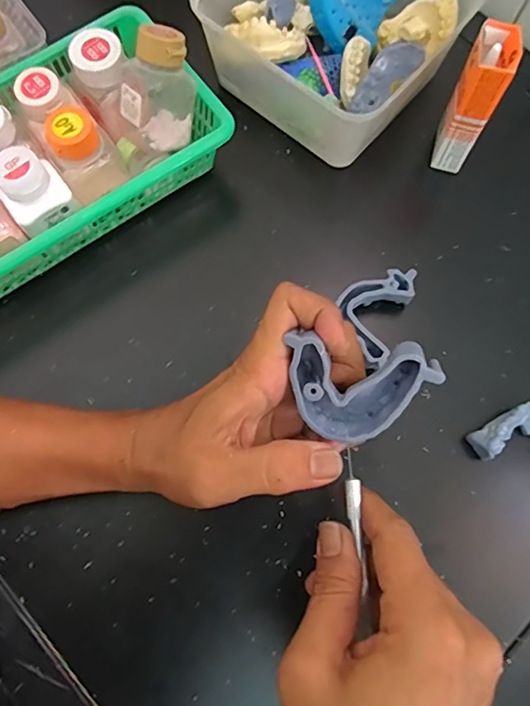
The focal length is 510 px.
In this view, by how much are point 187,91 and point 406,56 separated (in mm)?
153

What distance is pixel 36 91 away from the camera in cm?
33.5

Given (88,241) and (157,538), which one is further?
(88,241)

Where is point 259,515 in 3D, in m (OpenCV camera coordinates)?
(-0.003, 0.106, 0.334)

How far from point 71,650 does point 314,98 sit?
15.48 inches

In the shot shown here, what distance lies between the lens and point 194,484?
0.806 feet

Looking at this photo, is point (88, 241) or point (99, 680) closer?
point (99, 680)

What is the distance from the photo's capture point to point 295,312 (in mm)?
264

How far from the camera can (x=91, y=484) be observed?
297 mm

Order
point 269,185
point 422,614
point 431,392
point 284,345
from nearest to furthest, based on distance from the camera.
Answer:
point 422,614 < point 284,345 < point 431,392 < point 269,185

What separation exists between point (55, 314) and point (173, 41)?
20.9 cm

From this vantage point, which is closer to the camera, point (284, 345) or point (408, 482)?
point (284, 345)

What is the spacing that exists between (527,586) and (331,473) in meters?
0.183

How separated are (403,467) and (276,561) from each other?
10.4 cm

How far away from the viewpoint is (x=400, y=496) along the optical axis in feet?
1.111

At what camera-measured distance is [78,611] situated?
0.317 meters

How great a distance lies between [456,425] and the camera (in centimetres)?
35.5

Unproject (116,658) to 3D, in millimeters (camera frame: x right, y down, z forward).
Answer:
(-89, 185, 311)

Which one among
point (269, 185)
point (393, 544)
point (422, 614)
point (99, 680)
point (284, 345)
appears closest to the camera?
point (422, 614)

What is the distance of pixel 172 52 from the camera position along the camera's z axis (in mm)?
325

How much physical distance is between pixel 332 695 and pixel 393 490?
0.512 ft

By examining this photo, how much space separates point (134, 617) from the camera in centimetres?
31.7

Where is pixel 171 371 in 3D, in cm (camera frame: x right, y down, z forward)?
(-6.5, 1.3, 35.9)
